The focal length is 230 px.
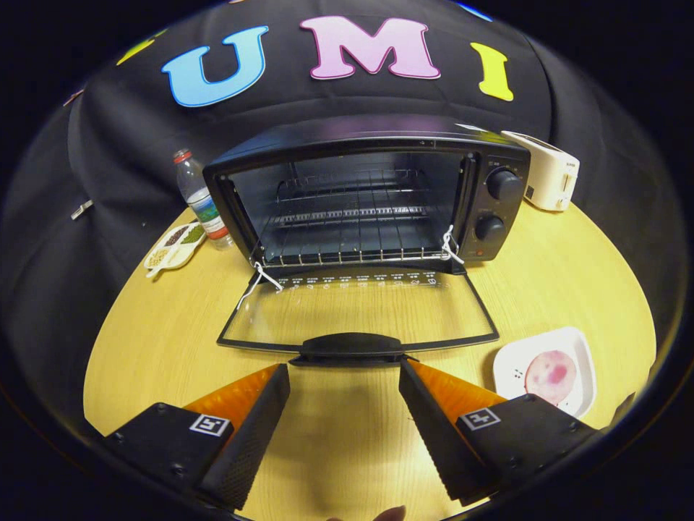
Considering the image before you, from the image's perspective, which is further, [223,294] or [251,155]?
[223,294]

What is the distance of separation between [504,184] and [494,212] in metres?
0.05

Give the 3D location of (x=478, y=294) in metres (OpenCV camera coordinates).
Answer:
(0.178, 0.052, 0.275)

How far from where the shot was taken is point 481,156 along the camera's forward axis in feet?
0.57

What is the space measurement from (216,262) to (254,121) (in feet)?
1.47

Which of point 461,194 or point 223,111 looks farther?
point 223,111

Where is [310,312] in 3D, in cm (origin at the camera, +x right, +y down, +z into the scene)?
(-4.7, 7.6, 29.0)

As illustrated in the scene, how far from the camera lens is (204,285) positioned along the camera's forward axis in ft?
1.16

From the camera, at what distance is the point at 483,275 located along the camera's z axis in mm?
311

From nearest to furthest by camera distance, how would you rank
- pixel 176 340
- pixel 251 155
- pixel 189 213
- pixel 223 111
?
1. pixel 251 155
2. pixel 176 340
3. pixel 223 111
4. pixel 189 213

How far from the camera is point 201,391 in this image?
200 mm

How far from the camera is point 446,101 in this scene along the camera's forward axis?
0.47m

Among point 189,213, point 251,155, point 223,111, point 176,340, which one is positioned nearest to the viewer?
point 251,155

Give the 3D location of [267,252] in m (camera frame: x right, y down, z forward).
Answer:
(-0.108, -0.012, 0.306)

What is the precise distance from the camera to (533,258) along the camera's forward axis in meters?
0.32

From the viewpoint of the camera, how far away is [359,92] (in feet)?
1.50

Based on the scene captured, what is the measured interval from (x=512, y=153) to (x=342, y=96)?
0.51 m

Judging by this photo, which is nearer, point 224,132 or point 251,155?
point 251,155

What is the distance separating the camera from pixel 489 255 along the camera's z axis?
272 mm

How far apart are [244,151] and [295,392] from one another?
299 mm

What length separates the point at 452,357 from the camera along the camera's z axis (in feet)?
0.72

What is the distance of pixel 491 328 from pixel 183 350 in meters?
0.42

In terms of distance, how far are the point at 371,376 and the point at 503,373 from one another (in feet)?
0.48
